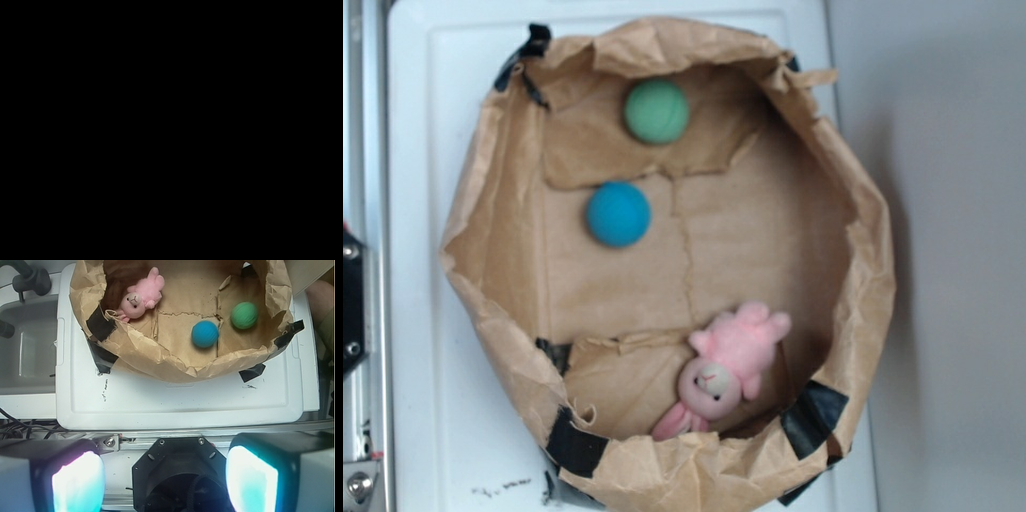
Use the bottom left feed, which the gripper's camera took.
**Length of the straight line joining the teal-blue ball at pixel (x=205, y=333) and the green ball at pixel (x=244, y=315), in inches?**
approximately 2.6 inches

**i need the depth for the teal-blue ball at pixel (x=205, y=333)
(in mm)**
approximately 264 millimetres

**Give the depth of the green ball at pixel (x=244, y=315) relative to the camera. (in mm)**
approximately 256 millimetres

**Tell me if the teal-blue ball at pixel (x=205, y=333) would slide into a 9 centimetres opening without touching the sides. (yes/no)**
yes

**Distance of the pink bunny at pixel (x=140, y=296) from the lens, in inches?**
approximately 10.2 inches

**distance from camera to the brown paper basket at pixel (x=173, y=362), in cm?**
approximately 15.8 centimetres

